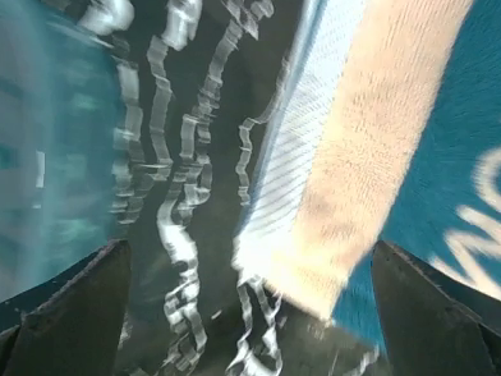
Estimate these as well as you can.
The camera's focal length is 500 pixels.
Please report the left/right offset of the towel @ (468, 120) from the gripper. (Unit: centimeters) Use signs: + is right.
+7.5

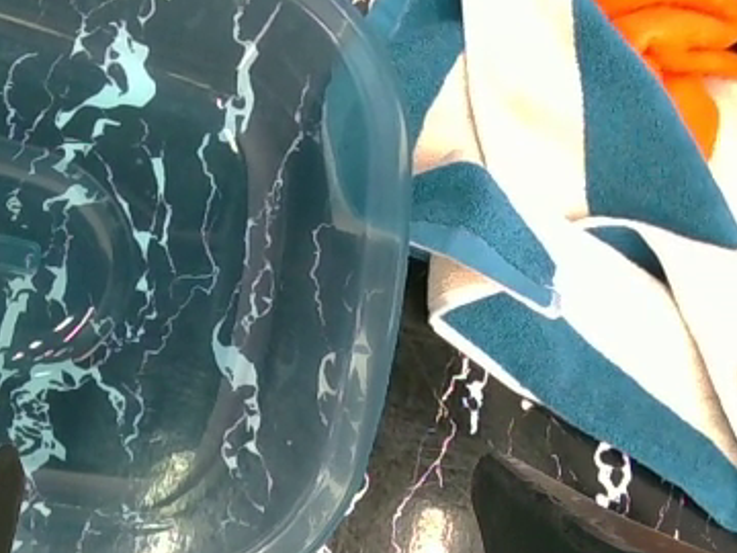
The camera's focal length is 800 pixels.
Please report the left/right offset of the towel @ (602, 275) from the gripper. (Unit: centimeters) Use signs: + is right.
+17.4

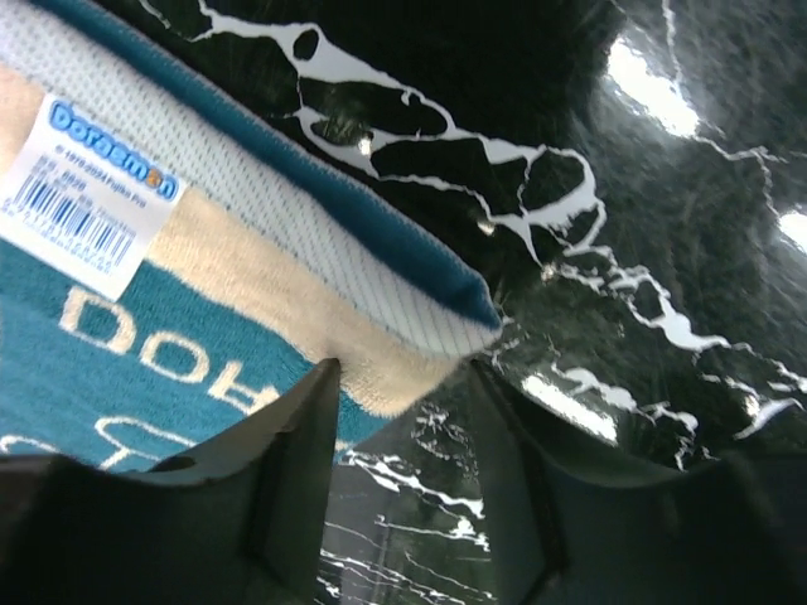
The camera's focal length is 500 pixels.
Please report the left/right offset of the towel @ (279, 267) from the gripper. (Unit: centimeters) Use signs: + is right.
-3.3

